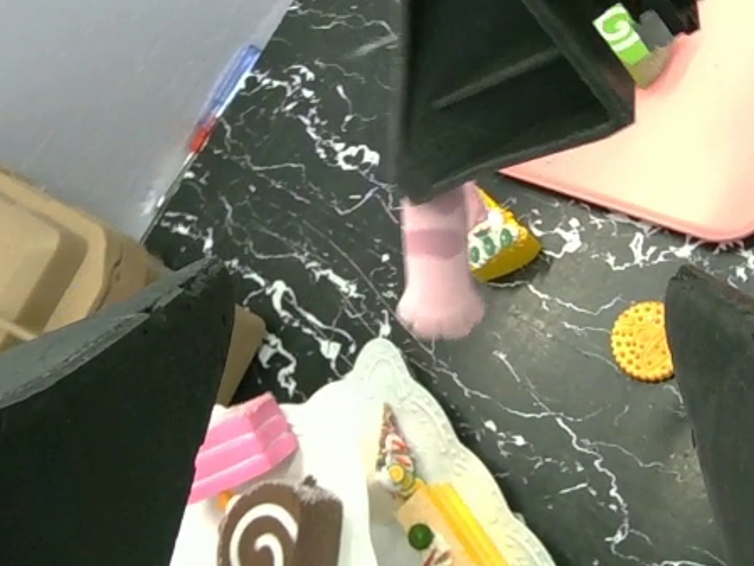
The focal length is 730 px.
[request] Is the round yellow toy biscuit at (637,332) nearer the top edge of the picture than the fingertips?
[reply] No.
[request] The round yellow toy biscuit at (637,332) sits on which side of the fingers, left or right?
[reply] Right, as far as I can tell.
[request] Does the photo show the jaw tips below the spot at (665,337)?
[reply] No.
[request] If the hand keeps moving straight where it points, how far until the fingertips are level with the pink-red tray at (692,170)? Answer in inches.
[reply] About 9.1in along the axis.
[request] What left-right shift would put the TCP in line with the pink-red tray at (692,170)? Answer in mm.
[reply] 156mm to the right to line up with the pink-red tray at (692,170).
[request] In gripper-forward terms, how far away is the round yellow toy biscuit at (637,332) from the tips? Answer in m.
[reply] 0.135m from the fingertips.
